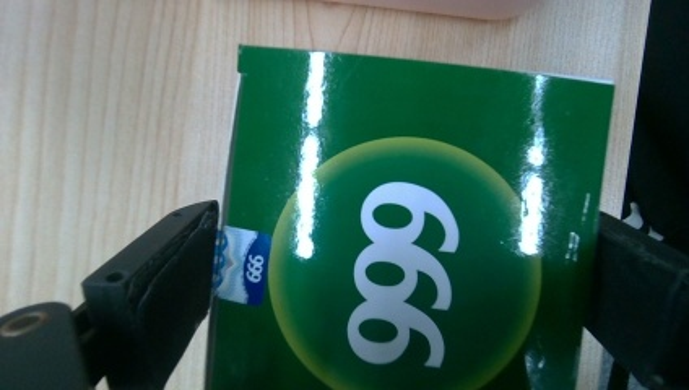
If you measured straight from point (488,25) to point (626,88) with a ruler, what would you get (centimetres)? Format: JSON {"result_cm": 5.9}
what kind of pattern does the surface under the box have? it has a light wood grain pattern.
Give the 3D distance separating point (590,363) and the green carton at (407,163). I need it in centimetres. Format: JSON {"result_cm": 12.5}
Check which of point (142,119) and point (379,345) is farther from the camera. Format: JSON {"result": "point (142,119)"}
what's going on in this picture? a shiny green box with white numbers on it sits on a light wooden surface between two black gripper fingers.
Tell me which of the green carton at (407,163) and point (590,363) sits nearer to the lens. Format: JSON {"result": "green carton at (407,163)"}
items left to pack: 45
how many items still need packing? there are 45 items left to pack.
